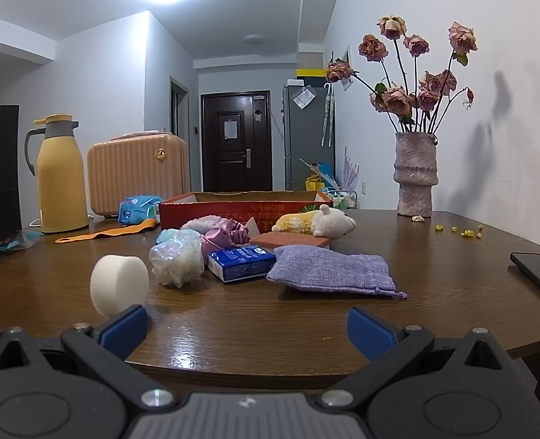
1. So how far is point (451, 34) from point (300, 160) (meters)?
2.73m
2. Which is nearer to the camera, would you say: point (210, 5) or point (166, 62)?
point (210, 5)
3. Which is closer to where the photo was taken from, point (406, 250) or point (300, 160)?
point (406, 250)
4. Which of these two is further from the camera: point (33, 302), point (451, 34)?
point (451, 34)
